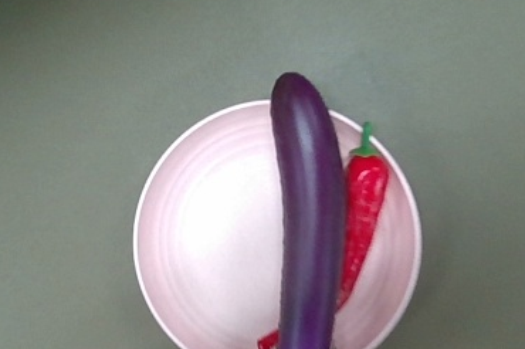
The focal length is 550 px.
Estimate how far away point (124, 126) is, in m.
0.393
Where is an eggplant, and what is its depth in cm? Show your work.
Position in the image: (310, 162)
Endpoints: (282, 263), (340, 262)
Size in the image = sqrt((340 - 282)^2 + (263 - 262)^2) = 58 px
True size ≈ 3.6 cm
Distance = focal length * true size / size in the image = 550 * 3.6 / 58 = 34.1 cm
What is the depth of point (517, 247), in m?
0.380
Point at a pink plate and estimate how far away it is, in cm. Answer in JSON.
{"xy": [209, 219], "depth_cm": 39.1}
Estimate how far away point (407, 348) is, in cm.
40.0
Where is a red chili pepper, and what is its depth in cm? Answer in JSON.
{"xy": [366, 172], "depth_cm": 36.0}
